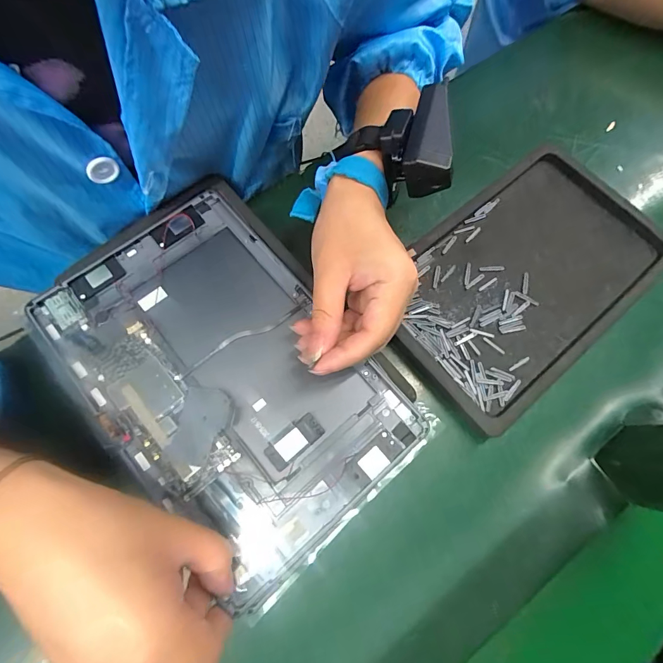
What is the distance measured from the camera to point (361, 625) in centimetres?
25.1

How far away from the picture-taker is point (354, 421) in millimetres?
253

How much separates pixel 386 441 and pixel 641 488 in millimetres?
166

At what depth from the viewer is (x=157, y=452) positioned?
242 mm

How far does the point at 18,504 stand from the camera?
163 millimetres

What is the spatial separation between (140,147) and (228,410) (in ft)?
0.57

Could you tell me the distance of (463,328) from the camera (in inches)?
11.90

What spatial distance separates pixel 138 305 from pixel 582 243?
0.37 m

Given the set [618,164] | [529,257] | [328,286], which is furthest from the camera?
[618,164]

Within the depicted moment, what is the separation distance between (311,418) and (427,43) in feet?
0.93

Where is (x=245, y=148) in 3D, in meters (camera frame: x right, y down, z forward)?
(-0.066, -0.139, 0.281)

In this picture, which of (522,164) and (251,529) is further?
(522,164)

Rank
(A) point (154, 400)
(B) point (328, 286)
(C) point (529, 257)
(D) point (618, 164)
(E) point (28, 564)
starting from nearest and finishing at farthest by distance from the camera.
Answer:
(E) point (28, 564) → (B) point (328, 286) → (A) point (154, 400) → (C) point (529, 257) → (D) point (618, 164)

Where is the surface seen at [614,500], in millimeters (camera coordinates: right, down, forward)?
(208, 124, 271)

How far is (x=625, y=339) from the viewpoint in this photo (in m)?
0.32

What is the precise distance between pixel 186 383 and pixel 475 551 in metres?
0.24

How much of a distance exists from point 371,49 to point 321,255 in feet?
0.56

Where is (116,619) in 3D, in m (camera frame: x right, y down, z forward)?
(-0.090, 0.121, 0.154)

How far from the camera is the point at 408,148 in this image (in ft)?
0.77

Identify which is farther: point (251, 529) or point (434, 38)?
point (434, 38)

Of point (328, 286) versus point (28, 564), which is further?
point (328, 286)

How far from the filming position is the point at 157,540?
180mm

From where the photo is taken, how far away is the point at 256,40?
0.21m
